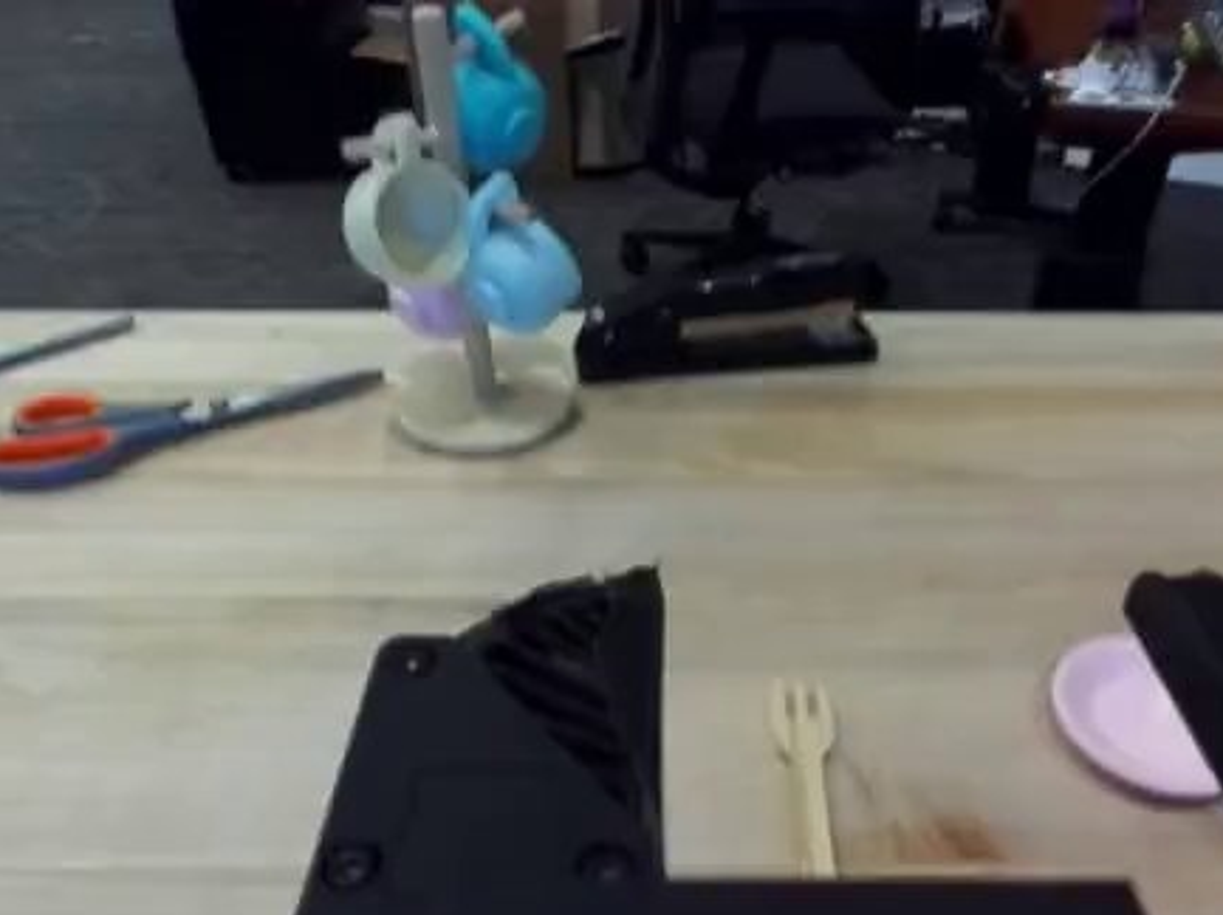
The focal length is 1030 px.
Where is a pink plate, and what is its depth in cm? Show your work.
Location: (1125, 718)
Endpoints: (1076, 645), (1163, 800)
Apparent span = √((1163 − 1076)² + (800 − 645)²) = 178 px
True span ≈ 7.3 cm
Distance = focal length × true span ÷ apparent span = 1030 × 7.3 ÷ 178 = 42.2 cm
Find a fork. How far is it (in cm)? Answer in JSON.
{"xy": [806, 763], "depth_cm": 40.1}
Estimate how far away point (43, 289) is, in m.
2.548
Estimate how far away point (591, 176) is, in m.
3.143
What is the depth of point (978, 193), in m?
2.767
